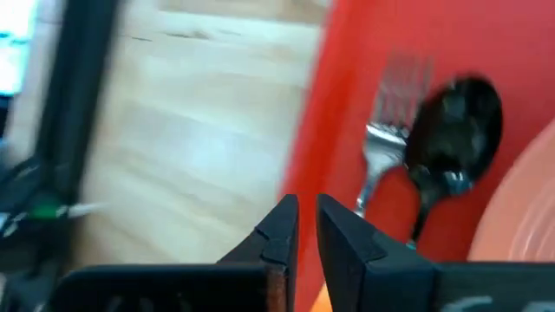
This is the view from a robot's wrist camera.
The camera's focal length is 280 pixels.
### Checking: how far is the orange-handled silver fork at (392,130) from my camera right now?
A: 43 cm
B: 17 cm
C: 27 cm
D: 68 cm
B

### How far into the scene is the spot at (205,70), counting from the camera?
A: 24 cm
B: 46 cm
A

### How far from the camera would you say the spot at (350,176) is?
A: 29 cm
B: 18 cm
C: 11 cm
B

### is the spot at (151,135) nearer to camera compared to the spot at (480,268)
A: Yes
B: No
B

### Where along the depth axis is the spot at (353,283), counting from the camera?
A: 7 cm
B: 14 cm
A

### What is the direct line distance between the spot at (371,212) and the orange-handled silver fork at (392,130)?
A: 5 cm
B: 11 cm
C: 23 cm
A

